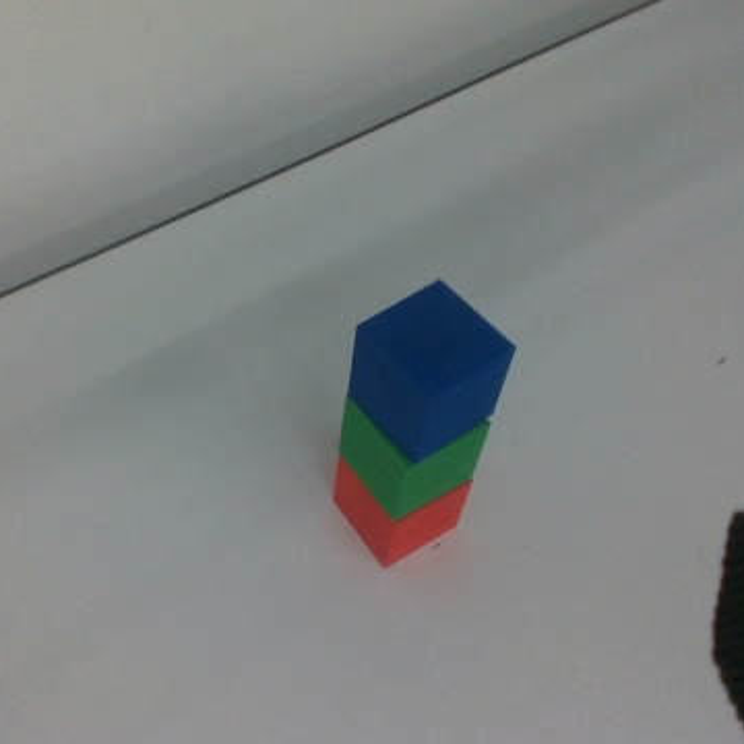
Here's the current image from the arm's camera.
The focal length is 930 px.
The real-world distance between the blue cube @ (435, 354) and the green cube @ (406, 484) is approximately 7.1 centimeters.
For the blue cube @ (435, 354), the width is 6.6 centimeters.
